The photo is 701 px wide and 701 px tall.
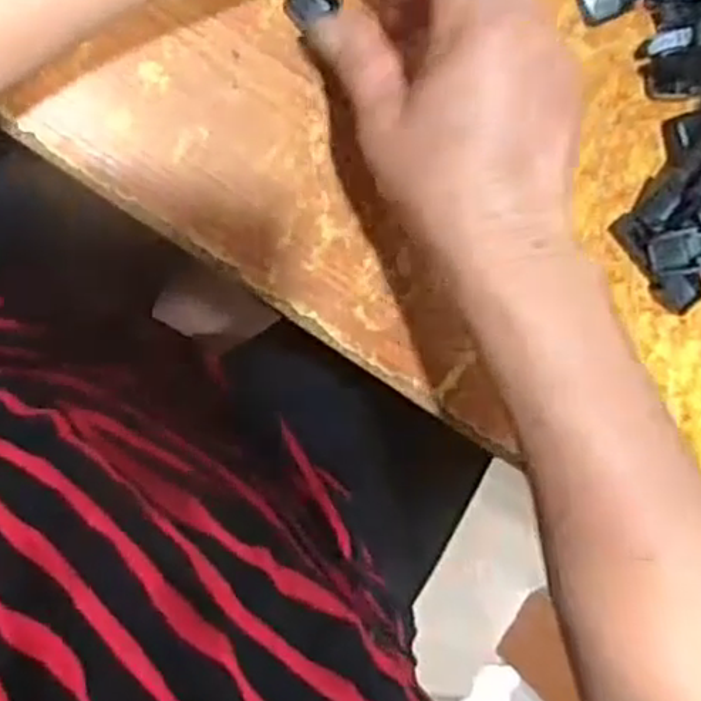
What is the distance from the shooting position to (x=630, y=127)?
42.2cm

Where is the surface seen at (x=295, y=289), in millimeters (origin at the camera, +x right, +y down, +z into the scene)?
(-25, -27, 383)

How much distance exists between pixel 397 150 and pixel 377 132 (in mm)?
11

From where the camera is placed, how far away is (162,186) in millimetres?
363

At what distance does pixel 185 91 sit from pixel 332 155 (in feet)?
0.227

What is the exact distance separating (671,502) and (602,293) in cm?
7.0

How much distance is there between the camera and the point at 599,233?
16.66 inches

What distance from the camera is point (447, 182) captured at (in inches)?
12.36

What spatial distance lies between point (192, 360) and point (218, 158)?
153 millimetres

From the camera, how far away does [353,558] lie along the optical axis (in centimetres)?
49.4

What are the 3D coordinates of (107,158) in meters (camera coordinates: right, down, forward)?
(-0.102, -0.081, 0.354)

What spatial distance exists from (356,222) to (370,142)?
68 mm

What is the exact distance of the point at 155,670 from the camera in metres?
0.228

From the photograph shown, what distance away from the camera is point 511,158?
1.038 ft

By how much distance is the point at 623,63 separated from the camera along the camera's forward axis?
417 mm

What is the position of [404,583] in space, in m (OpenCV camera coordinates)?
(0.027, 0.138, 0.574)

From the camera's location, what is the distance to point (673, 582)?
30.6 centimetres
